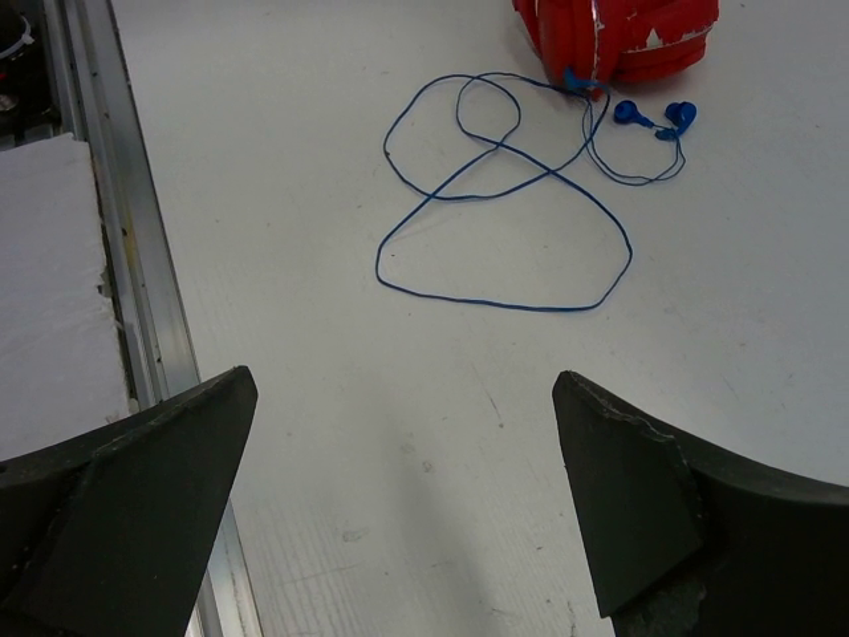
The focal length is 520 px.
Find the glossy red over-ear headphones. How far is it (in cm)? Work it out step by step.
Location: (629, 40)
Edges: (533, 41), (705, 41)
Size in pixels = 705 - 533 = 172 px
Actual size ≈ 12.7 cm
Distance = focal length * actual size / size in pixels = 520 * 12.7 / 172 = 38.4 cm
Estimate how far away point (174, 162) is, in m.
0.396
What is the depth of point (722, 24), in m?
0.453
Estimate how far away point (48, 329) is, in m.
0.330
